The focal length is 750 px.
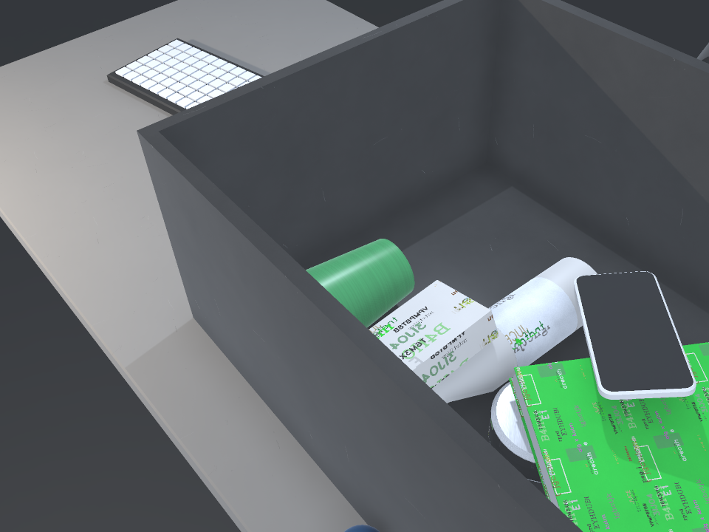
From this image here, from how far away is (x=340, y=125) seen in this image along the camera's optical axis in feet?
2.30

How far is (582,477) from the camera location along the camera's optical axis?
0.54 metres

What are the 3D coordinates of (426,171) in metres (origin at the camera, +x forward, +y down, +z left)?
(0.825, -0.103, -0.079)

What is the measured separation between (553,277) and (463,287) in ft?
0.34

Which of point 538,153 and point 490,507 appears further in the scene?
point 538,153

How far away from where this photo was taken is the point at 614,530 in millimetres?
519

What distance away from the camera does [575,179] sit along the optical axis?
78.0 cm

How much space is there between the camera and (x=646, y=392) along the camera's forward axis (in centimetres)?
54.5

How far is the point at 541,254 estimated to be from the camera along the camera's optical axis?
77.3cm

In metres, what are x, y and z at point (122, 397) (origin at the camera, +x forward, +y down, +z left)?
(1.547, 0.270, 0.476)

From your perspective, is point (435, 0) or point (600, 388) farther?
point (435, 0)

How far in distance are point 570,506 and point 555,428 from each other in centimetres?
5.8

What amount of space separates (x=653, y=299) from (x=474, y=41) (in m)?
0.31

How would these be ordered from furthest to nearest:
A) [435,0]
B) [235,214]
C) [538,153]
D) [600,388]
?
[435,0] → [538,153] → [600,388] → [235,214]

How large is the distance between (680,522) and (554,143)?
0.40 meters

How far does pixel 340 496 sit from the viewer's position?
0.60m

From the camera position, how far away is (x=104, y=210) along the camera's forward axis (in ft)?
2.83
